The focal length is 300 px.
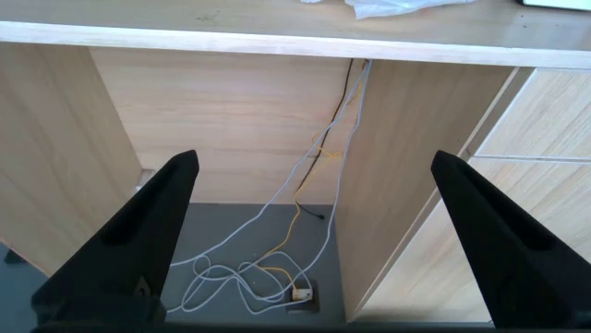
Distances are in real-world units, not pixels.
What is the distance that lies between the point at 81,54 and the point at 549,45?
38.92 inches

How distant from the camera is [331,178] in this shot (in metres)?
1.228

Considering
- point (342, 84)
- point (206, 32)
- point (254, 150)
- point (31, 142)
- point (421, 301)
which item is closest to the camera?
point (206, 32)

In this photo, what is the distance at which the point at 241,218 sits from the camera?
1317mm

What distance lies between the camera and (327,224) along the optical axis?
1.308 metres

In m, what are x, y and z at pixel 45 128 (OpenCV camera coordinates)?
(-0.581, -0.098, 0.700)

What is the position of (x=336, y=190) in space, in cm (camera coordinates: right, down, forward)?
(17.1, 8.3, 128.3)

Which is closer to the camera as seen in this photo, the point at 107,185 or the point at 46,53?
the point at 46,53

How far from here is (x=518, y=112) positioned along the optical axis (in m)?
0.352

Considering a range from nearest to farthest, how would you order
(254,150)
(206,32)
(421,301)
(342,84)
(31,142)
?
(206,32) < (31,142) < (421,301) < (342,84) < (254,150)

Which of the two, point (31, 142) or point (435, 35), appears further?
point (31, 142)

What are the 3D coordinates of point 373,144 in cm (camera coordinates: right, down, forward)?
(21.4, -7.1, 84.2)

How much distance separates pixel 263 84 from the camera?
0.927 metres

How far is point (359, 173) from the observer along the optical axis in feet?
3.141

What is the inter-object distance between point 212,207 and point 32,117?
76.8 cm

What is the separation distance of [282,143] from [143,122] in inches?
18.77

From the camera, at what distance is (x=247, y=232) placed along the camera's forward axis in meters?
1.276

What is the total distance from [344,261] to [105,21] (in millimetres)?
1044

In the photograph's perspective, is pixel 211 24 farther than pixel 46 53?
No

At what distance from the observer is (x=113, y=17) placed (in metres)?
0.246

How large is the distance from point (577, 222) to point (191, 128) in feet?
3.305

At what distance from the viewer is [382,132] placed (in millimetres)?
772

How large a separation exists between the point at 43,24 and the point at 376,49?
251 mm
